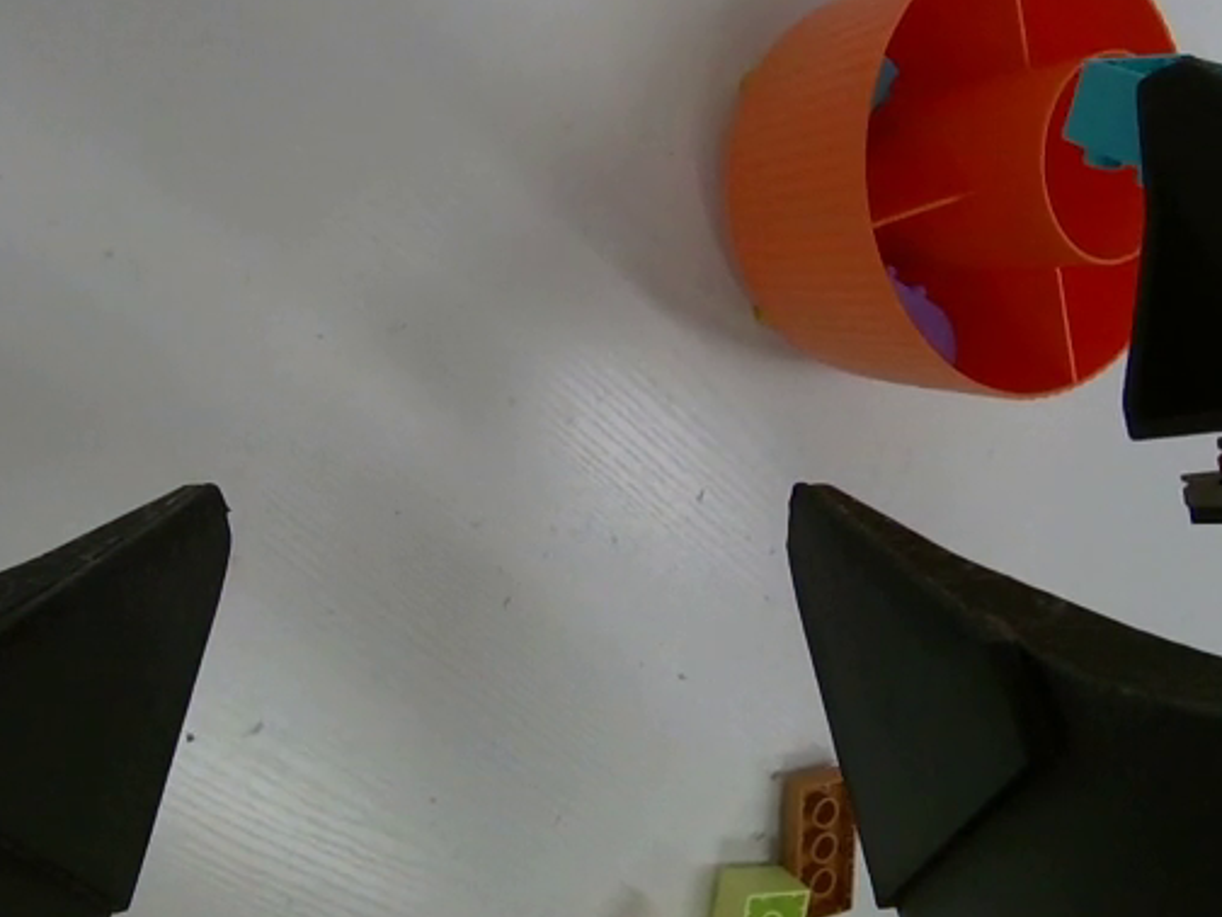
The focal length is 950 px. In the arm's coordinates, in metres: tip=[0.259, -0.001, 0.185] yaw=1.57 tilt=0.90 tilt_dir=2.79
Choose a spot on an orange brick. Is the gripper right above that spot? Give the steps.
Orange brick: pixel (818, 813)
Going straight down, the gripper lands at: (305, 422)
Error right in the image ≈ 0.212 m
Error up in the image ≈ -0.177 m
Image right, in the arm's axes = (cos(yaw), sin(yaw)) = (cos(1.57), sin(1.57)) = (0.001, 1.000)
Image up, in the arm's axes = (-sin(yaw), cos(yaw)) = (-1.000, 0.001)
Move = error right × image right + error up × image up = 0.212 × (0.001, 1.000) + (-0.177) × (-1.000, 0.001) = (0.177, 0.212) m
Target = tip + move = (0.259, -0.001) + (0.177, 0.212) = (0.436, 0.211) m
Distance to move = √(0.177² + 0.212²) = 0.276 m
Lined up (within 0.02 m)? 0.276 ≥ 0.02, so no
